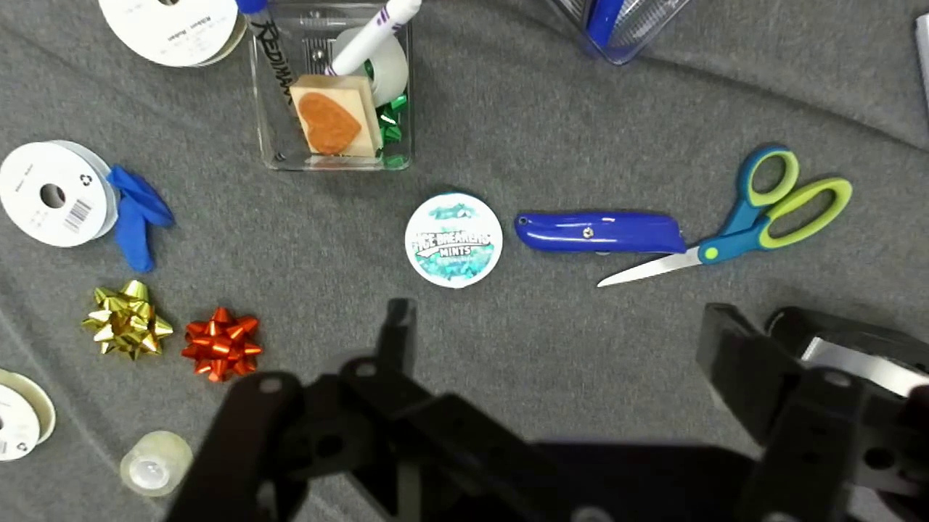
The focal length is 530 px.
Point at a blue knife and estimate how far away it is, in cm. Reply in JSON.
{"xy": [598, 230], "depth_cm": 43.1}
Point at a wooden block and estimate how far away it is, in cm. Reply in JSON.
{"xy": [346, 89], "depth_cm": 34.1}
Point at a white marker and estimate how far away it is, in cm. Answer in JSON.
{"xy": [382, 20], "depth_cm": 31.1}
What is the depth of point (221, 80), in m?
0.405
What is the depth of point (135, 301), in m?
0.445
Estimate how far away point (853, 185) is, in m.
0.433
